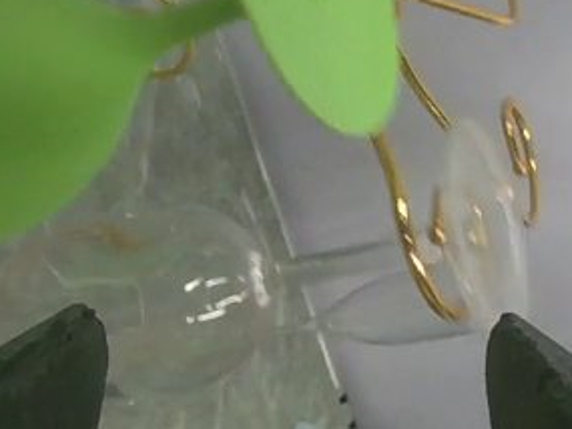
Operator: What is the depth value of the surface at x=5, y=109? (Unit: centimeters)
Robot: 21.5 cm
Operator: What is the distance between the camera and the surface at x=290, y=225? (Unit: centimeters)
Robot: 86.9 cm
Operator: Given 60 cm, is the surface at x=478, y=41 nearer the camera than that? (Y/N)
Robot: N
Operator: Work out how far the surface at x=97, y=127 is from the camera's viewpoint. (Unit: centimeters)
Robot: 22.6 cm
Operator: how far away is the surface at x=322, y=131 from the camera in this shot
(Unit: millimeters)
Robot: 828 mm
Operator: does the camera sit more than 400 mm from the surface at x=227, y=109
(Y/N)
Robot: Y
